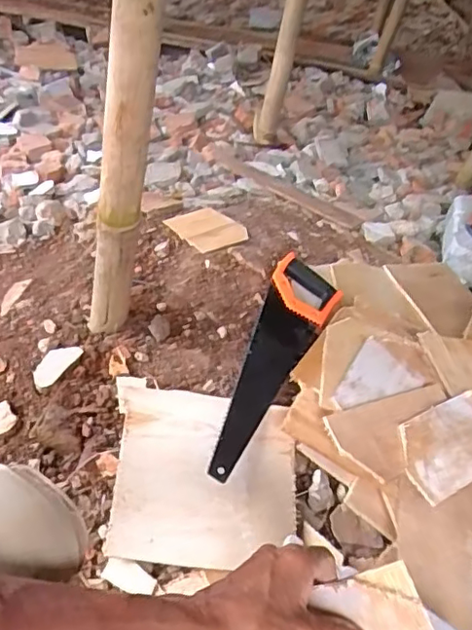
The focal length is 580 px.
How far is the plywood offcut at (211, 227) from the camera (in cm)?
122.9
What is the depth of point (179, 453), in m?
0.737
